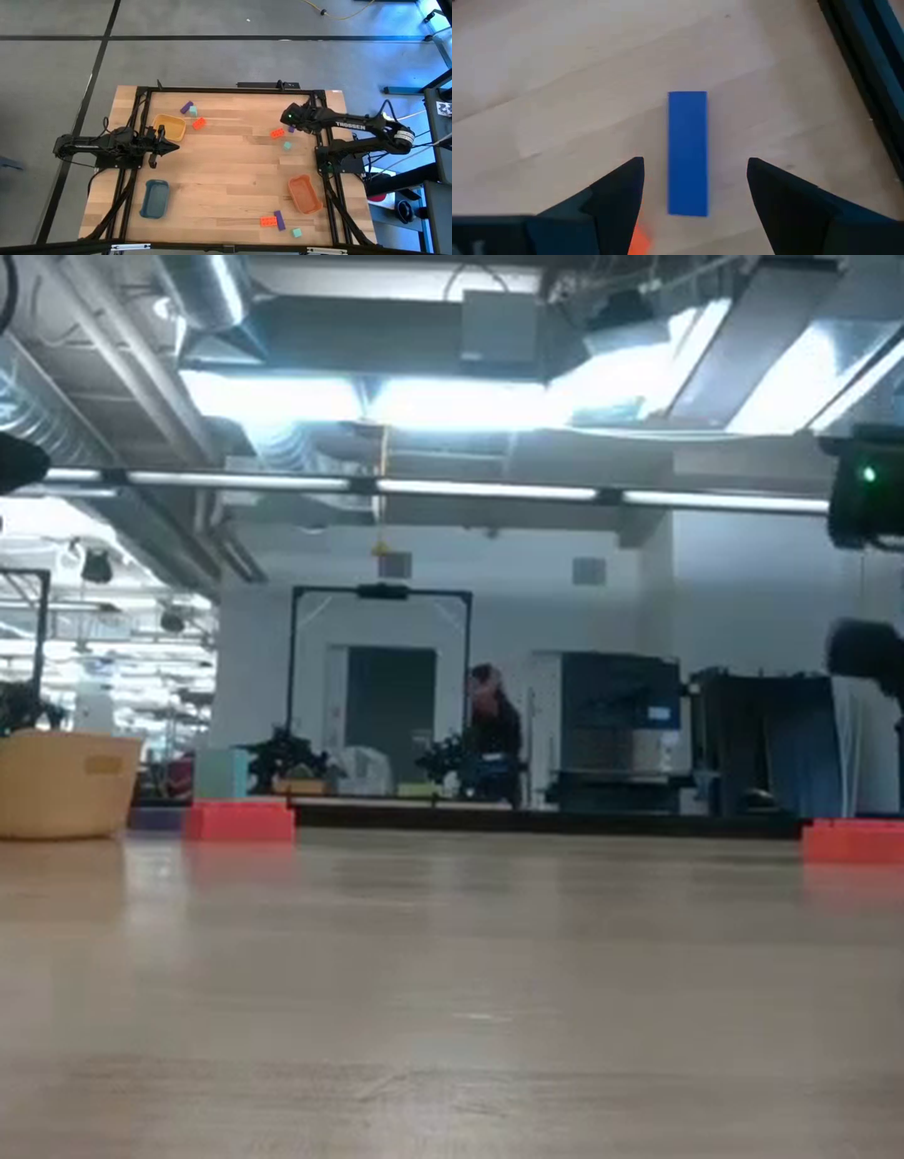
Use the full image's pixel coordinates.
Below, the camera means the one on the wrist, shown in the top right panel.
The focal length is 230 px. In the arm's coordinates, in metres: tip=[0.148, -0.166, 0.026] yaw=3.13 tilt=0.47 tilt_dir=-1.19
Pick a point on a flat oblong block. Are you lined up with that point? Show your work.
Flat oblong block: pixel (688, 153)
Where the gripper would land: (701, 162)
Offset right in the image ≈ -0.008 m
Offset up in the image ≈ 0.005 m
Image right, in the arm's axes = (cos(yaw), sin(yaw)) = (cos(3.13), sin(3.13)) = (-1.000, 0.012)
Image up, in the arm's axes = (-sin(yaw), cos(yaw)) = (-0.012, -1.000)
Move = offset right × image right + offset up × image up = -0.008 × (-1.000, 0.012) + 0.005 × (-0.012, -1.000) = (0.008, -0.005) m
Target = tip + move = (0.148, -0.166) + (0.008, -0.005) = (0.156, -0.171) m
Distance to move = √(0.008² + (-0.005)²) = 0.009 m
Lined up (within 0.02 m)? 0.009 < 0.02, so yes
